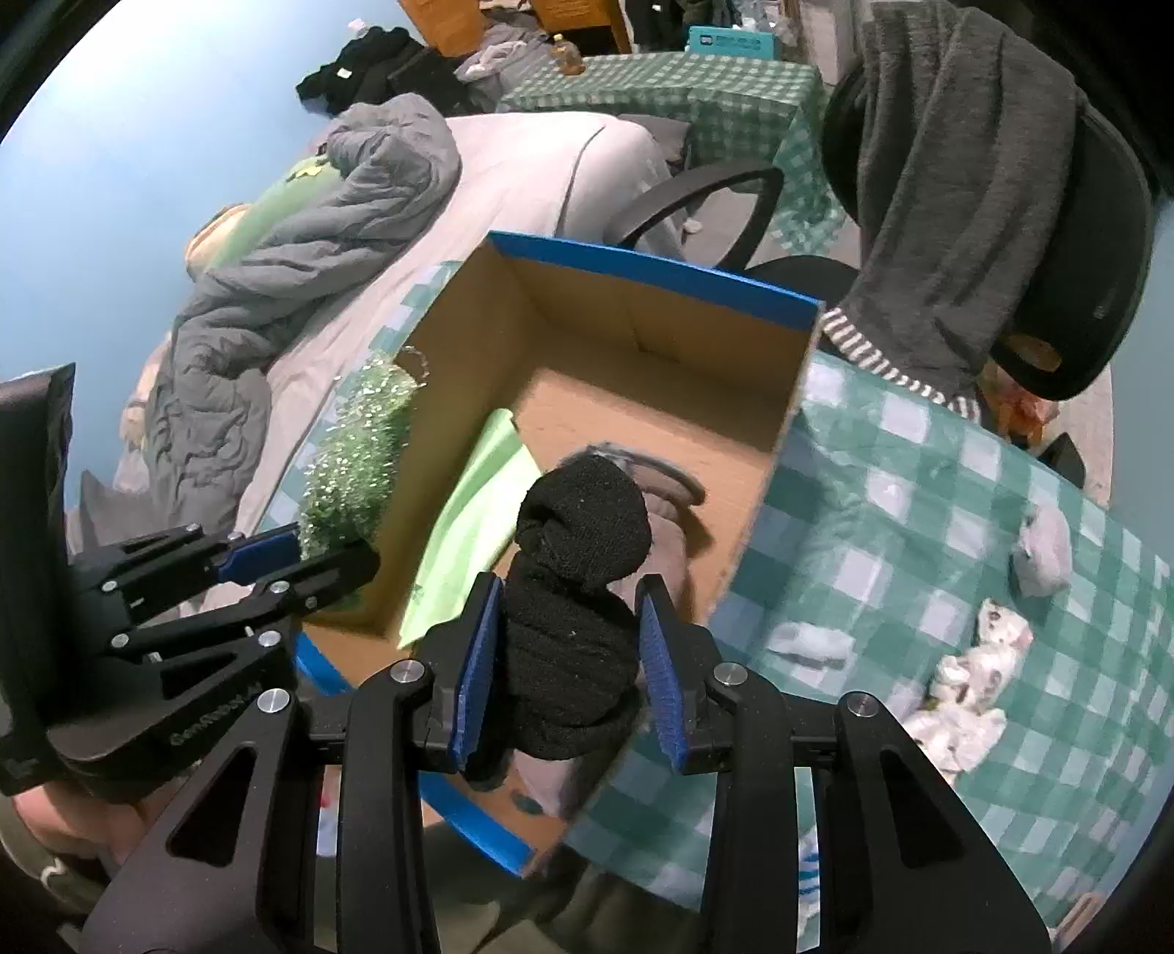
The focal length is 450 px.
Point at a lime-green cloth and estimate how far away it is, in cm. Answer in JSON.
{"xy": [475, 525], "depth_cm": 33.6}
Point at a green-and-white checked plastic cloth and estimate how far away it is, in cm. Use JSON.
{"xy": [748, 107], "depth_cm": 93.2}
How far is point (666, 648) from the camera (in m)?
0.086
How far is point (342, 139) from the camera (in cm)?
82.9
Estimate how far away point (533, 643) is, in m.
0.105
